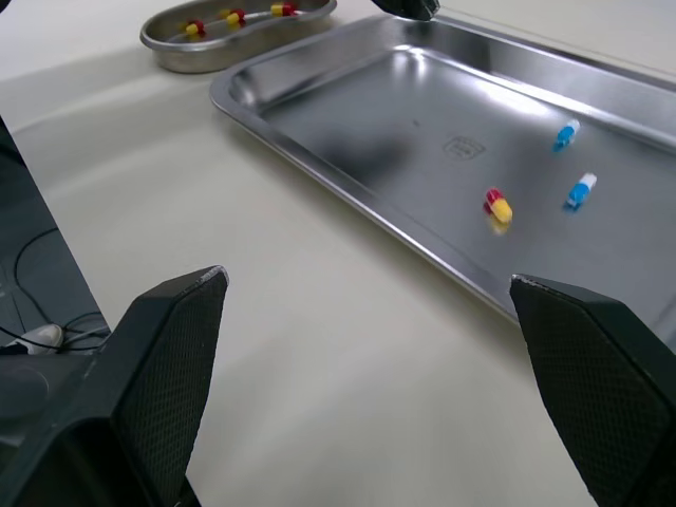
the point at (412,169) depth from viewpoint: 23.7 cm
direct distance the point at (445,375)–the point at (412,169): 12.8 cm
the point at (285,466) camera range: 13.1 cm
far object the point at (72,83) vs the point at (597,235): The point at (72,83)
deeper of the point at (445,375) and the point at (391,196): The point at (391,196)
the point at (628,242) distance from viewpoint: 19.2 cm
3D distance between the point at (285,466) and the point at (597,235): 17.4 cm
